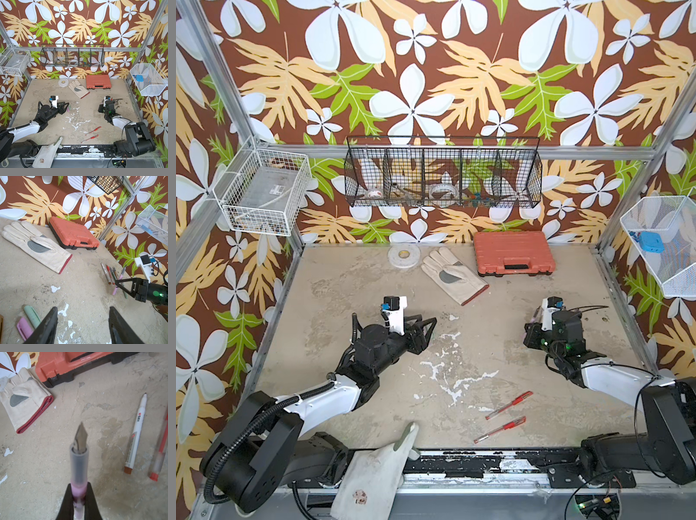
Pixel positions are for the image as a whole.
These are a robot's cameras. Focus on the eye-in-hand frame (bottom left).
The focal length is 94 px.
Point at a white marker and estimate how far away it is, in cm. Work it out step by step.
Position in the image: (136, 433)
Edges: (127, 473), (146, 393)
Size in pixels = √((146 - 127)² + (473 - 393)²) = 82 px
Real size ≈ 13.1 cm
Distance from the camera = focal length × real size / size in pixels = 94 × 13.1 / 82 = 15.0 cm
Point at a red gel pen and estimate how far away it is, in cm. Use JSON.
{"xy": [166, 439], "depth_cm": 13.0}
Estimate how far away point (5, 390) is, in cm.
34.4
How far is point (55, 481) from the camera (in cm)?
17.0
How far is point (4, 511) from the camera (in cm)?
18.6
